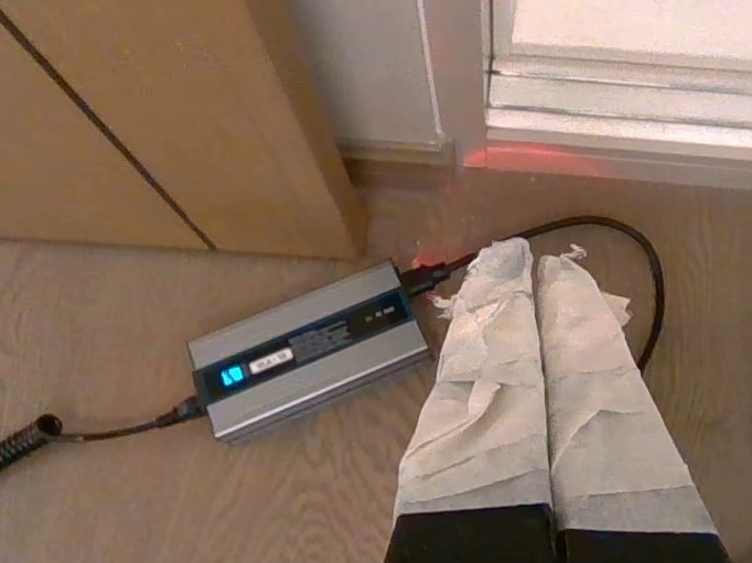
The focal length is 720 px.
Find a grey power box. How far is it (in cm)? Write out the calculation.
Location: (336, 337)
Endpoints: (198, 397), (411, 308)
Size in the image = √((411 − 198)² + (397 − 308)²) = 231 px
Physical size ≈ 22.1 cm
Distance = focal length × physical size / size in the image = 720 × 22.1 / 231 = 68.9 cm
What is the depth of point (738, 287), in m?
0.762
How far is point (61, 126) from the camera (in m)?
0.555
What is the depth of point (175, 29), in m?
0.436
